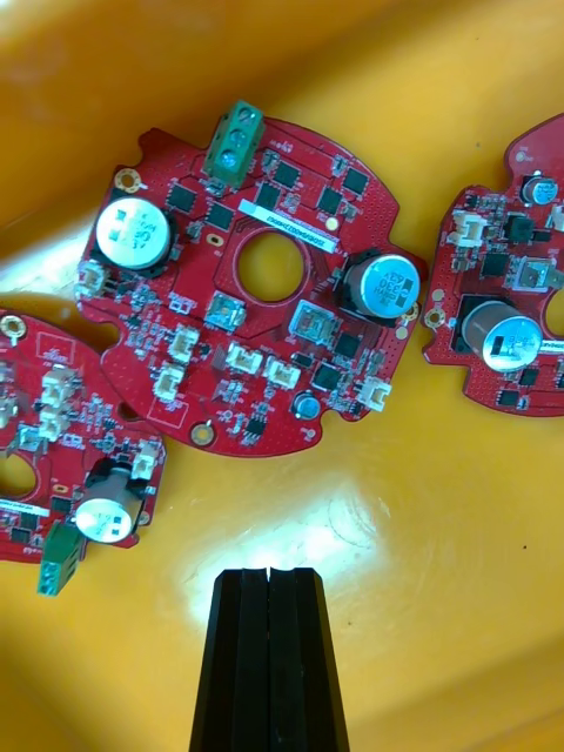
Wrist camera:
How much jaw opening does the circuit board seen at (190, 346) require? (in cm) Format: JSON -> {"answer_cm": 8.9}
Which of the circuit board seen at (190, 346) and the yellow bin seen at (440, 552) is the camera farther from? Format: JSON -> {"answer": "yellow bin"}
